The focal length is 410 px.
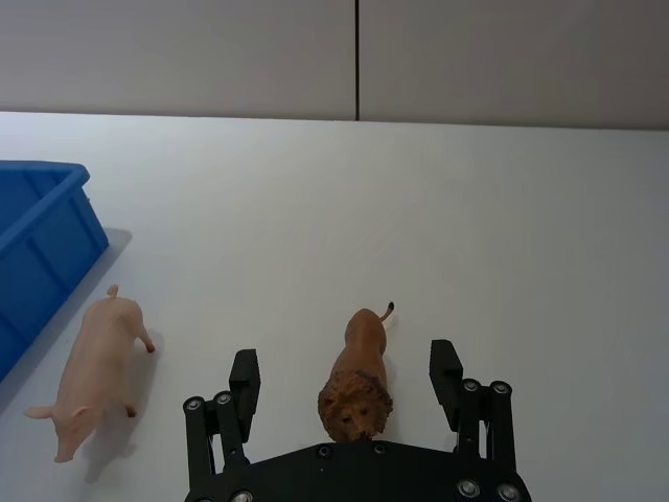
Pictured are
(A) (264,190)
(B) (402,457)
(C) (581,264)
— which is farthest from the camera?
(A) (264,190)

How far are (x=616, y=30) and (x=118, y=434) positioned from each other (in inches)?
21.58

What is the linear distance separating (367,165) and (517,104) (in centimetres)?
20.1

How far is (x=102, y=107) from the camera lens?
1.850 feet

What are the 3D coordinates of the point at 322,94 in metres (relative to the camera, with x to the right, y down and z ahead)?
(-0.012, -0.195, 0.510)

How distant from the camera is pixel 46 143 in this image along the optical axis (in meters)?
0.505

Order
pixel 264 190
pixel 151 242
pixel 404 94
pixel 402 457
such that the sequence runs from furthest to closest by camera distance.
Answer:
1. pixel 404 94
2. pixel 264 190
3. pixel 151 242
4. pixel 402 457

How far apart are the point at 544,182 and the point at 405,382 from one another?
25.6 cm

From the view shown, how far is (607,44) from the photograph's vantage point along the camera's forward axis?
0.417 metres

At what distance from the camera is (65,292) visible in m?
0.308

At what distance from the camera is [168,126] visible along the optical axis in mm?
529

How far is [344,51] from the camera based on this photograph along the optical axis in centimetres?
47.1

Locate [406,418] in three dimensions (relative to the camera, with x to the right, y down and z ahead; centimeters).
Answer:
(4.2, 9.5, 23.3)

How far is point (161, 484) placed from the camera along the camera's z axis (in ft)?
0.695

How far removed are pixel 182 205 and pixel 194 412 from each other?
0.954 ft

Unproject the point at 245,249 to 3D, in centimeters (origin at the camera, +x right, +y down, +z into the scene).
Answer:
(-7.3, -0.2, 34.6)

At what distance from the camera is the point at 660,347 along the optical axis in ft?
0.841

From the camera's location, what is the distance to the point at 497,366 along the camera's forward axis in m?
0.253

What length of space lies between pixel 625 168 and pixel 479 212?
16.4cm

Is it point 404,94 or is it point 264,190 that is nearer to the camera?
point 264,190

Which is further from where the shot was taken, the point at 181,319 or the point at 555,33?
the point at 555,33

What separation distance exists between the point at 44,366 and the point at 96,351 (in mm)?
84

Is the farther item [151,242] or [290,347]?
[151,242]
